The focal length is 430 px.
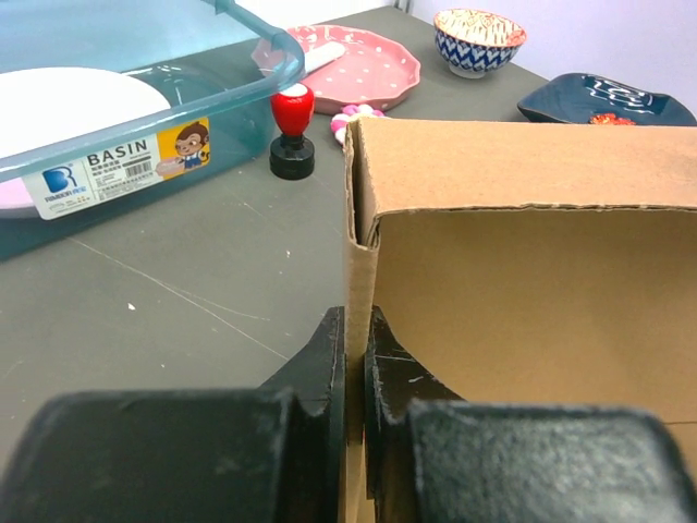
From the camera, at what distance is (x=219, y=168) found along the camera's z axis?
1.202 ft

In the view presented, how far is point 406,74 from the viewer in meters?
0.514

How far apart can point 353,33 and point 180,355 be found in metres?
0.478

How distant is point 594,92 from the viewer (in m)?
0.509

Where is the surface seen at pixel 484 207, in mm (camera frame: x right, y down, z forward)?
(25, -11, 82)

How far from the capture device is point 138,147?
28.8cm

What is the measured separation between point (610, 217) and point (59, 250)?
0.338 m

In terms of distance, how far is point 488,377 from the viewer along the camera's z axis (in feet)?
0.600

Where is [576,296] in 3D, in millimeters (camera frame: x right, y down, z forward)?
(88, 14, 168)

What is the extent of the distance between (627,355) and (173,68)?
0.502 metres

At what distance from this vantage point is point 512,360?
0.179 meters

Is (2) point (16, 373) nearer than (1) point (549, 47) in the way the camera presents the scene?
Yes

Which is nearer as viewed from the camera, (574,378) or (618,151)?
(618,151)

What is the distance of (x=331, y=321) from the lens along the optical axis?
12.7 centimetres

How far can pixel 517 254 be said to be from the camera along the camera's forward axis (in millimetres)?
159

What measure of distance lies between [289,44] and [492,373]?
1.064 feet

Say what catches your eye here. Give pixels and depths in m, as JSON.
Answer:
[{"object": "small bowl", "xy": [479, 45], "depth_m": 0.490}]

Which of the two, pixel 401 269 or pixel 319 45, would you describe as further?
pixel 319 45
